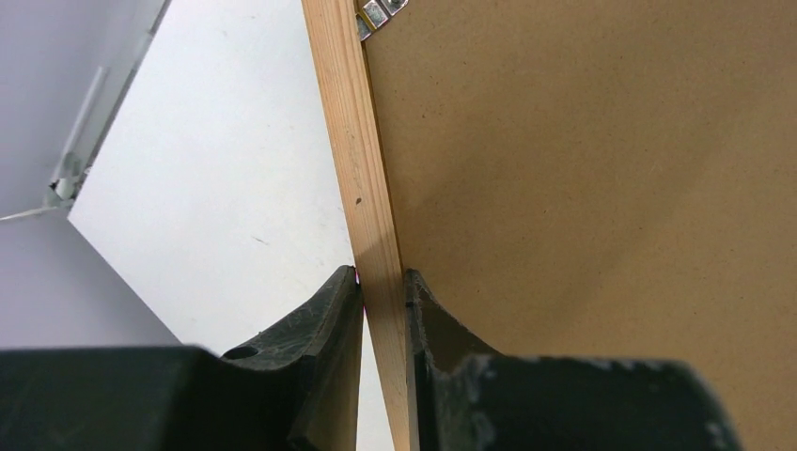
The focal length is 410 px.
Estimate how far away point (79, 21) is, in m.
0.35
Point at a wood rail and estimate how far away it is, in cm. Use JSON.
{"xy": [362, 169], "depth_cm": 12.9}
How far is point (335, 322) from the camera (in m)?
0.09
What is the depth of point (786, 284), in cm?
18.1
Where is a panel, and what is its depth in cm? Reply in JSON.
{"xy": [583, 188], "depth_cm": 15.8}
